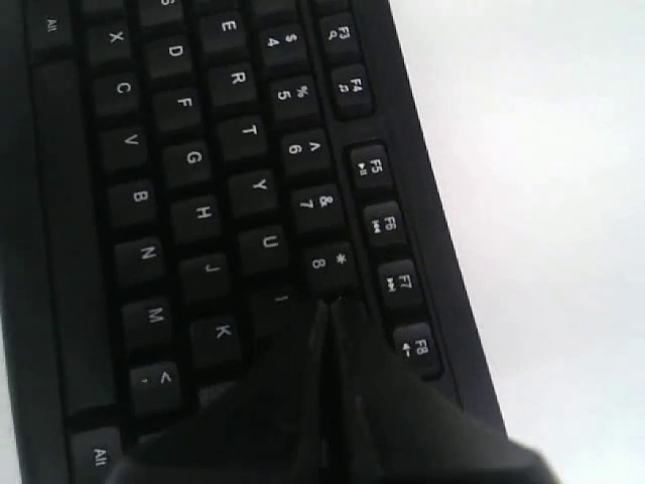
What depth does the camera see the point at (39, 147) at (m)? Digits only. 0.159
Distance between the point at (482, 385) and the point at (39, 147) please
Measure in m. Digits only. 0.151
What's the depth to the point at (453, 115) (m)? Digits only. 0.178
